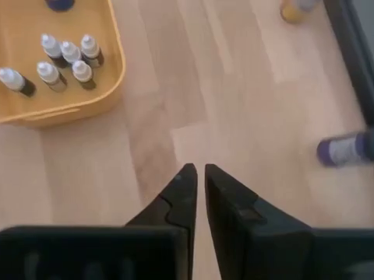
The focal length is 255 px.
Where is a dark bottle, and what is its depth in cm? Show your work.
Location: (368, 146)
Opposite edges: (368, 128), (371, 162)
Size in the image = √((371 − 368)² + (162 − 128)²) = 34 px
Actual size ≈ 3.2 cm
Depth = focal length × actual size / size in the image = 255 × 3.2 / 34 = 24.0 cm
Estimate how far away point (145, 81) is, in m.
0.295
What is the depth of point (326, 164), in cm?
29.5
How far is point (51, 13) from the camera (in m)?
0.296
